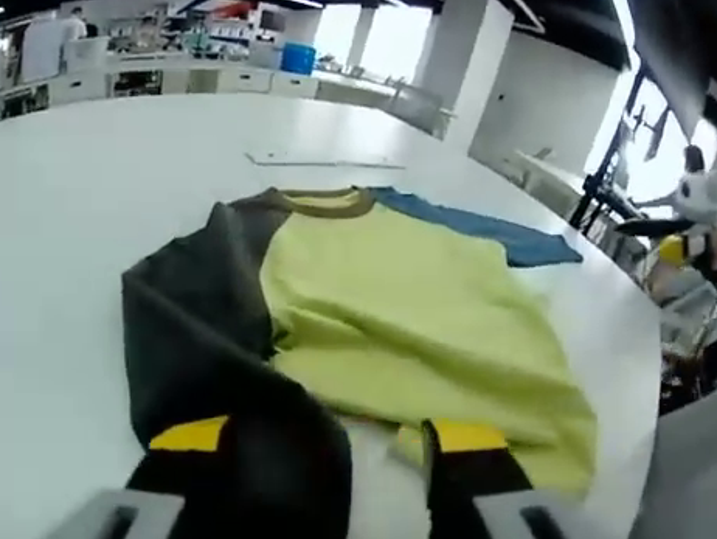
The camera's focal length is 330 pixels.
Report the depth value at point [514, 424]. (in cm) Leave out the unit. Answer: 16.4
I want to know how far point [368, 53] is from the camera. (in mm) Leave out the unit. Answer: 5422
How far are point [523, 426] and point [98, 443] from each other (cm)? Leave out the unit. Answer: 23.4
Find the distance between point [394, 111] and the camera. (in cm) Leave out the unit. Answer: 283.3
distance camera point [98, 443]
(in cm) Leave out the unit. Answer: 10.5
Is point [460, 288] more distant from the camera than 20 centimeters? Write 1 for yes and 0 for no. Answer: 1
